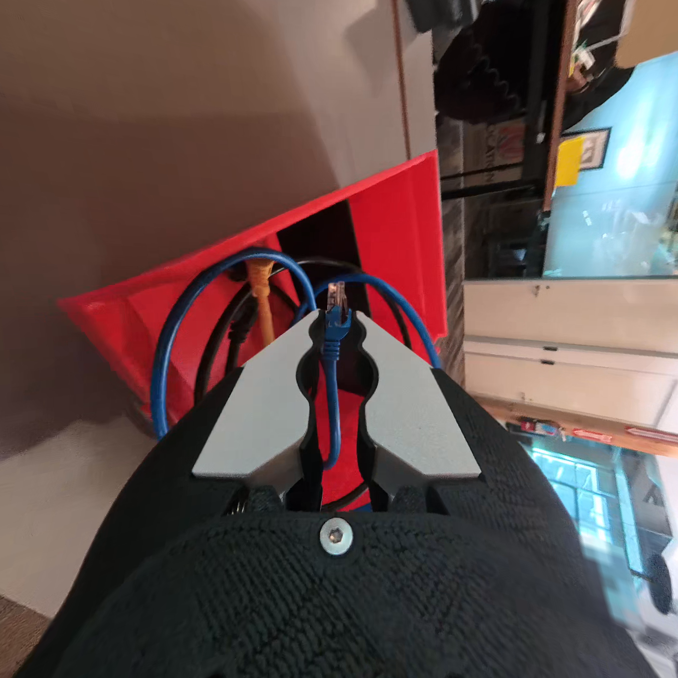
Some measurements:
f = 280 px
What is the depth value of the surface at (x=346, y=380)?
11.7 inches.

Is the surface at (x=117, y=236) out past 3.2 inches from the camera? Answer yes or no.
Yes.

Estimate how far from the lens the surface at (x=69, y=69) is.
5.3 inches.

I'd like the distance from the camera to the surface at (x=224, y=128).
7.9 inches.

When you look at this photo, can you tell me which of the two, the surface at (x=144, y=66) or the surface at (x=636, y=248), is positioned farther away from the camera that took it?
The surface at (x=636, y=248).

